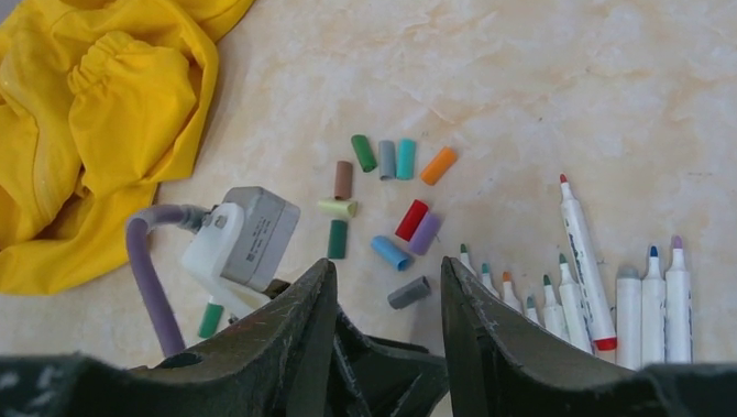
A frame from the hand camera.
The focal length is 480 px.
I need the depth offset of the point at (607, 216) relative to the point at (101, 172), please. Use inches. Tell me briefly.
Around -6.9 inches, I think.

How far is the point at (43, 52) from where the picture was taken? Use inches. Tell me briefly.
Approximately 19.0 inches.

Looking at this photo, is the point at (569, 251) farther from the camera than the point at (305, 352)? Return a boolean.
True

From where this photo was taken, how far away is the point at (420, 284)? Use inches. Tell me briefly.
Somewhere near 13.0 inches.

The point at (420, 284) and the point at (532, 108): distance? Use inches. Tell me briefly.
About 5.8 inches.

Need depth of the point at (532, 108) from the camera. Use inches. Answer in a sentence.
The point at (532, 108) sits about 13.0 inches away.

